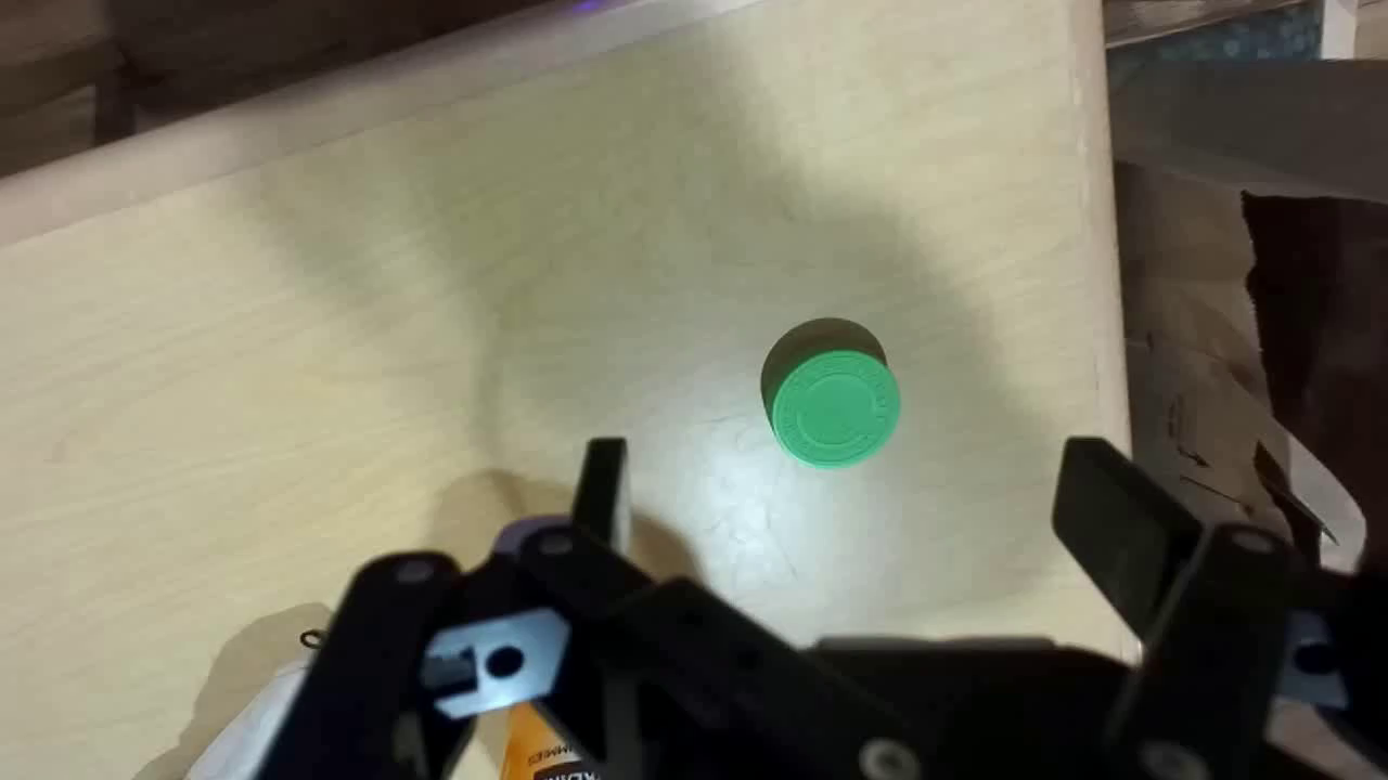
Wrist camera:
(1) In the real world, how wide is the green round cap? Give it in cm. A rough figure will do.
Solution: 7
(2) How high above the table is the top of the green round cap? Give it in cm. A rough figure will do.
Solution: 2
